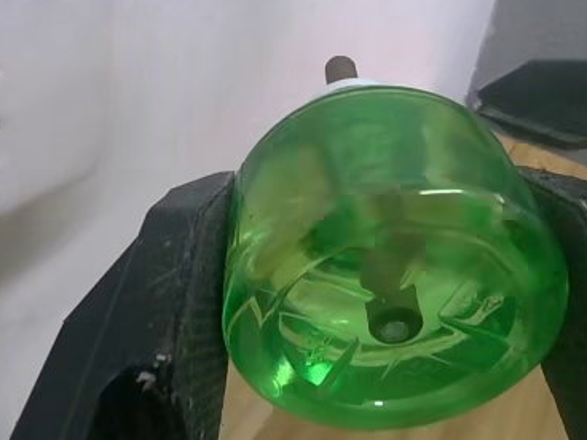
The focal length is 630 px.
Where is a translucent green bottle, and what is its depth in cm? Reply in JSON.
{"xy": [396, 279], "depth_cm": 7.7}
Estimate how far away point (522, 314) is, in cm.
7.8
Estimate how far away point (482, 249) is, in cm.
7.4
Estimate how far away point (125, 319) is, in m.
0.066
